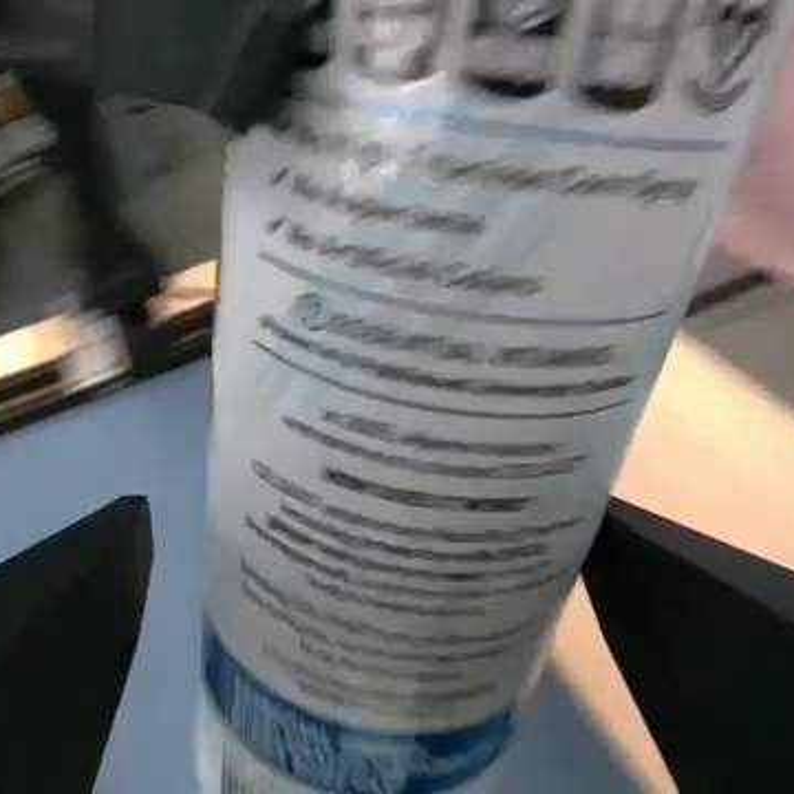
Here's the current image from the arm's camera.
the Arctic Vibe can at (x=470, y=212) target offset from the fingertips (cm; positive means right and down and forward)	1, -5, -3
